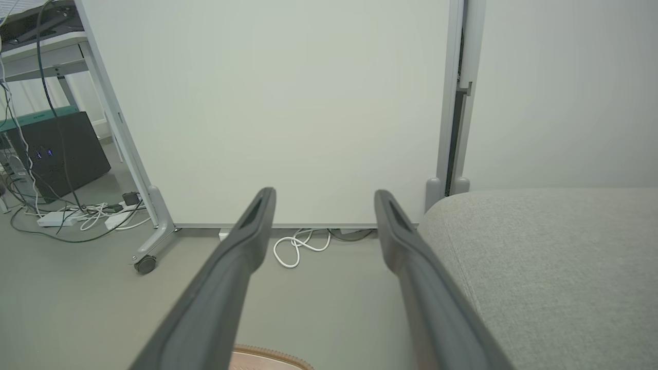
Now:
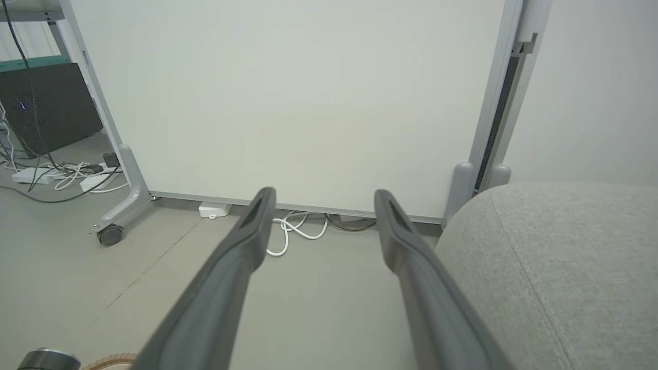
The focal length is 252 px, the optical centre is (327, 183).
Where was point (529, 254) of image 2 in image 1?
[454, 238]
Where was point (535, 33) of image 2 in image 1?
[470, 81]
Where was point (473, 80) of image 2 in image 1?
[430, 117]
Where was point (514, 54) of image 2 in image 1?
[457, 97]
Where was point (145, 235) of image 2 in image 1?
[175, 261]
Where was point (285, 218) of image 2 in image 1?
[294, 235]
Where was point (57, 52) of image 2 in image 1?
[67, 103]
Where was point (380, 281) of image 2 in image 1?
[378, 279]
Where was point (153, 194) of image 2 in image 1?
[177, 226]
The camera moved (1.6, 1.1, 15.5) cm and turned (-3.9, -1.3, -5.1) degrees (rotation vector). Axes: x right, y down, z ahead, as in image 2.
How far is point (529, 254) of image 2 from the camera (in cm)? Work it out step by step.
Match in image 1: (454, 238)
Lens distortion: too large to triangulate
Depth by eye ≈ 20.2 cm
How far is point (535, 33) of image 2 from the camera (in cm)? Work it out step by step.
Match in image 1: (470, 81)
Lens distortion: too large to triangulate
Depth by eye ≈ 42.9 cm
